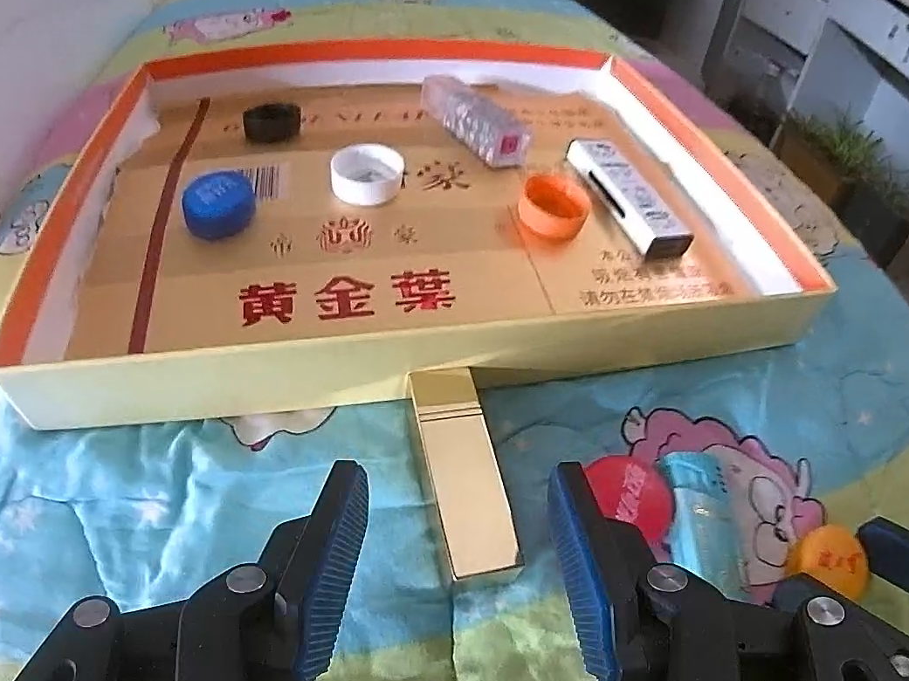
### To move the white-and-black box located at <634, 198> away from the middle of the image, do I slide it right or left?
right

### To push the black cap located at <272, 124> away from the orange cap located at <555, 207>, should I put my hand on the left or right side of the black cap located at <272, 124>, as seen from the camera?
right

